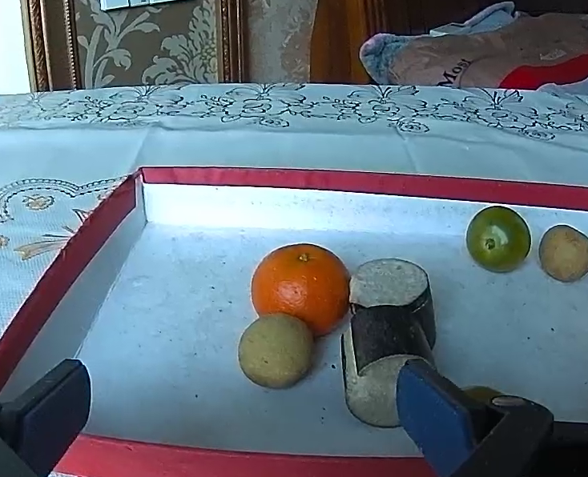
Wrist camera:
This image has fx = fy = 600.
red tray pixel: 58,302
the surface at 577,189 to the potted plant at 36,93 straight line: no potted plant in this image
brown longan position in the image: 275,350
